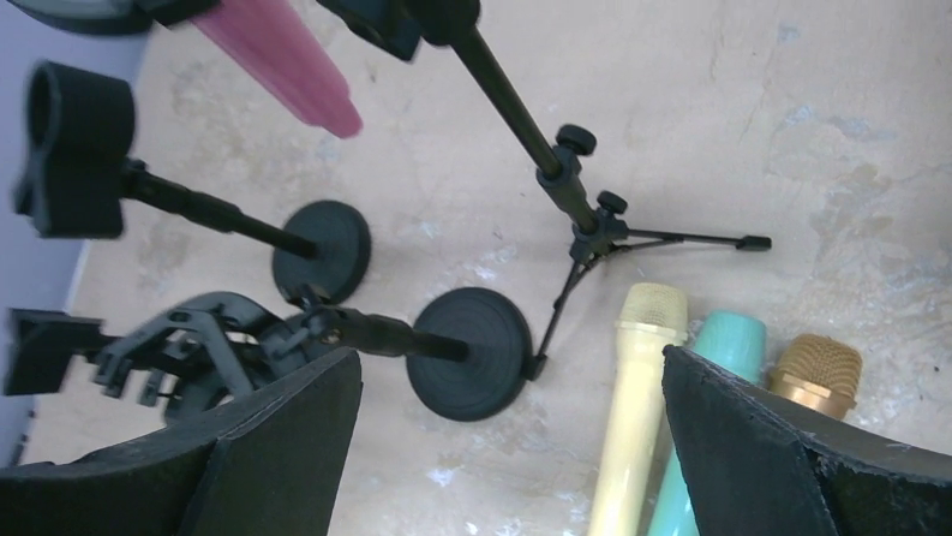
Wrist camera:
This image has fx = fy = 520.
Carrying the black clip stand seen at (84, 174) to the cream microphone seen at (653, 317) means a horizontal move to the right in the frame.
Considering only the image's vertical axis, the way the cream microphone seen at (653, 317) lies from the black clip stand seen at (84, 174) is down.
